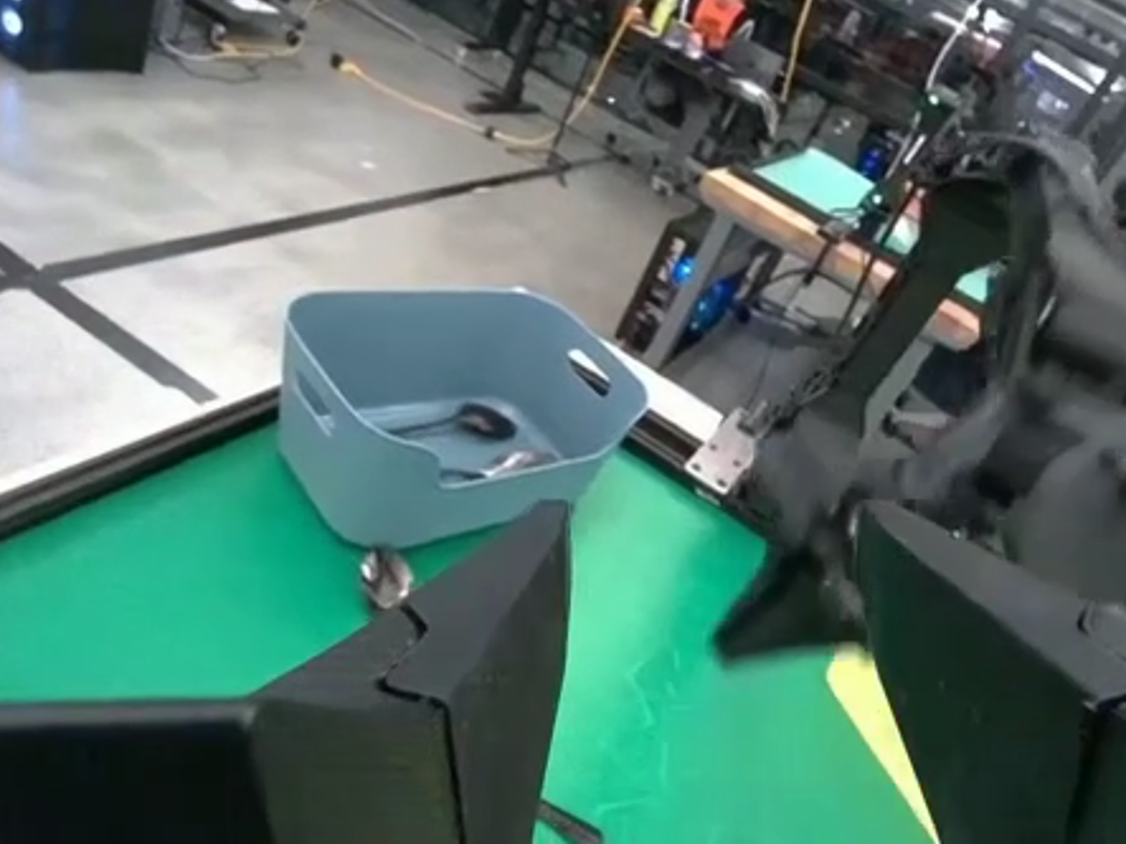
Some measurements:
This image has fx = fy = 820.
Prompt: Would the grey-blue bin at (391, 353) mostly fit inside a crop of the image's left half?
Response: Yes

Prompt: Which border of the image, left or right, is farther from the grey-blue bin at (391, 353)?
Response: Right

